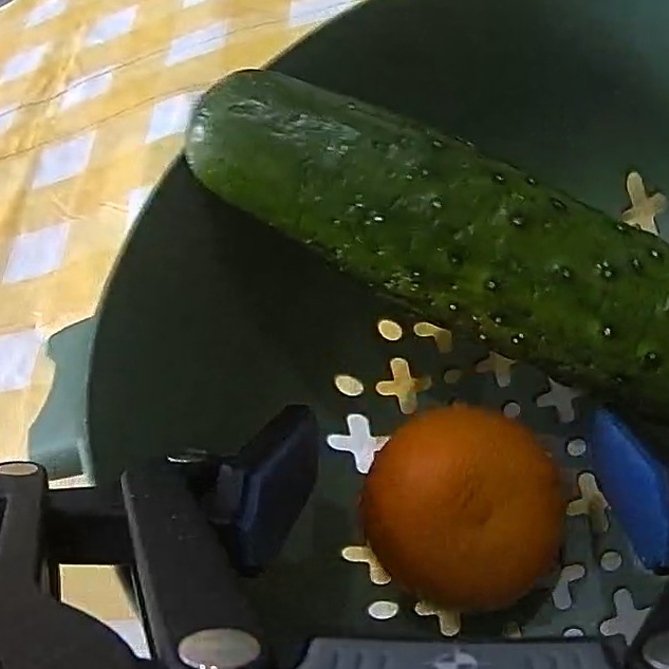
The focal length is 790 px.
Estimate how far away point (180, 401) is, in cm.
15.3
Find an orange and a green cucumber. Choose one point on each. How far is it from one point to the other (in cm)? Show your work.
Orange: at (464, 508), depth ≈ 14.9 cm
Green cucumber: at (504, 258), depth ≈ 15.6 cm
Offset across the image ≈ 5.0 cm
Depth offset = 15.6 - 14.9 = 0.7 cm
Total distance = sqrt(offset across the image^2 + depth offset^2) = sqrt(5.0^2 + 0.7^2) = 5.0 cm
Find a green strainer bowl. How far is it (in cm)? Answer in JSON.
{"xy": [557, 25], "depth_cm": 20.5}
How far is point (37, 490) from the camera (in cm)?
8.7
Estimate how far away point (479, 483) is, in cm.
15.1
